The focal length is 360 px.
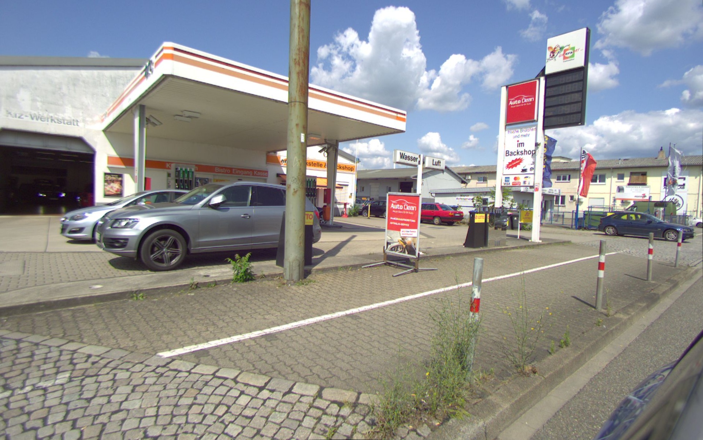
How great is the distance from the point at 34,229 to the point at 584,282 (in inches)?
646

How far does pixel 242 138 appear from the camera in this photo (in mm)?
19472

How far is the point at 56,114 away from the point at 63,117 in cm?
28

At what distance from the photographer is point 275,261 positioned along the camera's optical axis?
7026 millimetres

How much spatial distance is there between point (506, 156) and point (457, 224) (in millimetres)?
10655

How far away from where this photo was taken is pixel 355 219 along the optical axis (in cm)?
2507

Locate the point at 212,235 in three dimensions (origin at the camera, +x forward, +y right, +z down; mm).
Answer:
(6958, -2564, 355)

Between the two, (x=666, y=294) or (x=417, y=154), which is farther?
(x=417, y=154)

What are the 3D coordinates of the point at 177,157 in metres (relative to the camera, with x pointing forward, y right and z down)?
(20.58, -9.61, -3.18)

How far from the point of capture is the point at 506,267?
812 cm

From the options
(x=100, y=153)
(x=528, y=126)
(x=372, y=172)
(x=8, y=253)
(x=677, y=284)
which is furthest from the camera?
(x=372, y=172)

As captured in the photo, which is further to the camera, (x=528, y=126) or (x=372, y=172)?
(x=372, y=172)

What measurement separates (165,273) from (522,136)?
44.4 ft

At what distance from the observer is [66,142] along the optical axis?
17.8 metres

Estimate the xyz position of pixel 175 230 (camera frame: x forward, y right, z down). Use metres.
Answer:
(6.49, -3.05, 0.24)

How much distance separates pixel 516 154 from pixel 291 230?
1183 cm

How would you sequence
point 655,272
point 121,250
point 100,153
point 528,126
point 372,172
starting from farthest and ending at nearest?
point 372,172
point 100,153
point 528,126
point 655,272
point 121,250

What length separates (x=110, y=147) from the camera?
18517 millimetres

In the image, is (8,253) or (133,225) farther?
(8,253)

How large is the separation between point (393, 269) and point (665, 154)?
5896 centimetres

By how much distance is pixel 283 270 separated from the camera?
6.18 m

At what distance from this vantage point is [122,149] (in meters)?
18.8

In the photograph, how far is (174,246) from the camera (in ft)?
22.8
